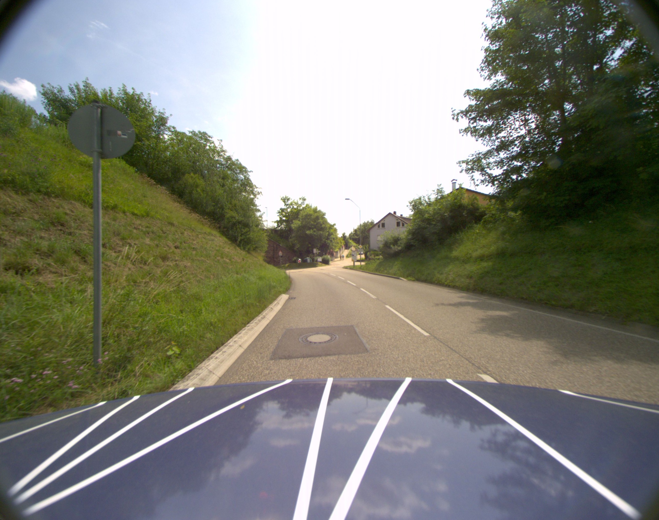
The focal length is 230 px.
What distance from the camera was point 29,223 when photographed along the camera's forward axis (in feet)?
15.2

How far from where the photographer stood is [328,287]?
46.7ft

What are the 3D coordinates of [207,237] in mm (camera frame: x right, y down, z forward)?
(-7085, -1464, 13330)

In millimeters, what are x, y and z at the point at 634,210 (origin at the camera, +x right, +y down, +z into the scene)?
(9653, -1657, 7363)

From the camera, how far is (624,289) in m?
5.57

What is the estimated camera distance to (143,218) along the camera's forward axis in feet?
28.5

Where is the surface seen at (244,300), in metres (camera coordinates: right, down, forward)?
(-2.58, 1.14, 6.94)

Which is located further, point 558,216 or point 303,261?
point 303,261

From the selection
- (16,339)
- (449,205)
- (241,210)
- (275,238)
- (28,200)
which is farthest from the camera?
(275,238)

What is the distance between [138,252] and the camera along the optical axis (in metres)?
6.17

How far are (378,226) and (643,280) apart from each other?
5317cm

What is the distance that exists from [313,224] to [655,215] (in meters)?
41.6

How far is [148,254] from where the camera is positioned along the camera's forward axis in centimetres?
632

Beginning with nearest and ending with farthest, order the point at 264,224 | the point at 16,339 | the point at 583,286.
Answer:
the point at 16,339 → the point at 583,286 → the point at 264,224

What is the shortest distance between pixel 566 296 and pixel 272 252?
165 ft

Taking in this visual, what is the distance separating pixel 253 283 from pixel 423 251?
13507 mm

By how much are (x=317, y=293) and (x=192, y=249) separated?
591 cm

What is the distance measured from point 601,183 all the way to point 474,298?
236 inches

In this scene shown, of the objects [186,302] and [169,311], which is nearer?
[169,311]

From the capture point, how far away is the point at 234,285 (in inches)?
326

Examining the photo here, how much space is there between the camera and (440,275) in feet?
43.9

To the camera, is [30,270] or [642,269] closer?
[30,270]

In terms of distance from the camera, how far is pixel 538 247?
8950 mm
